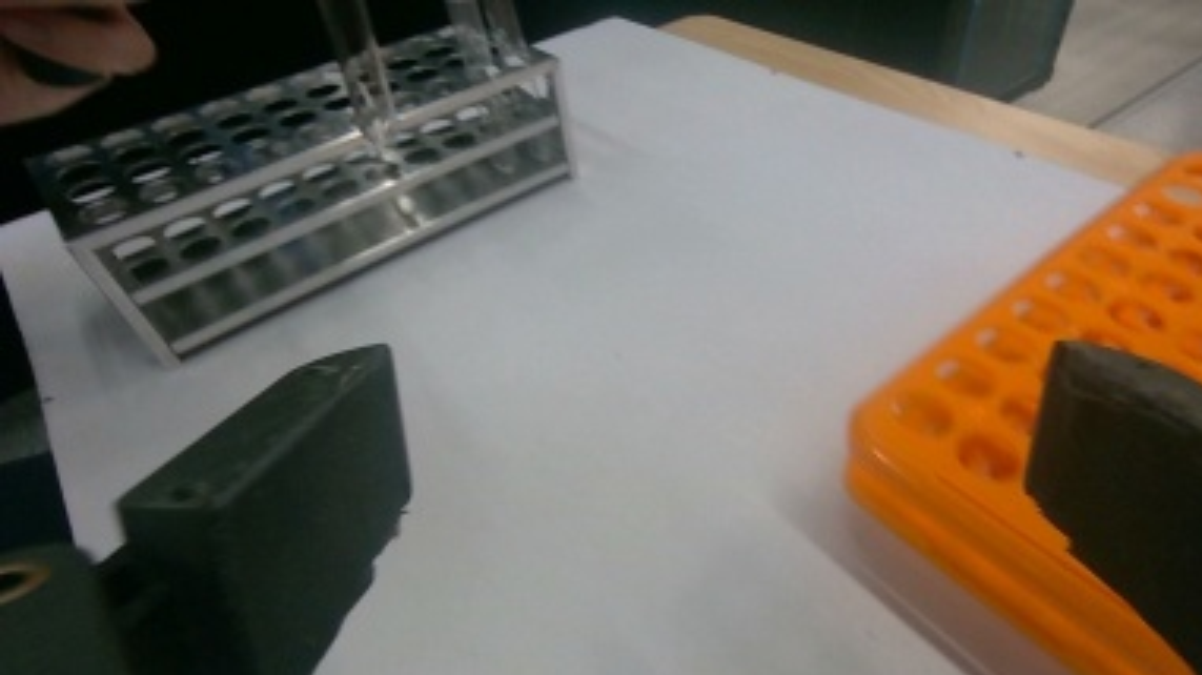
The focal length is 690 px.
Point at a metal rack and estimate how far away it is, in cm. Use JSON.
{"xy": [225, 250], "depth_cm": 31.7}
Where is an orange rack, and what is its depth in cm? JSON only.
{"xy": [1181, 285], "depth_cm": 24.4}
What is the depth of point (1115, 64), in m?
2.100
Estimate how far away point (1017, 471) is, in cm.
19.3
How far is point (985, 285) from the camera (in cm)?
32.7
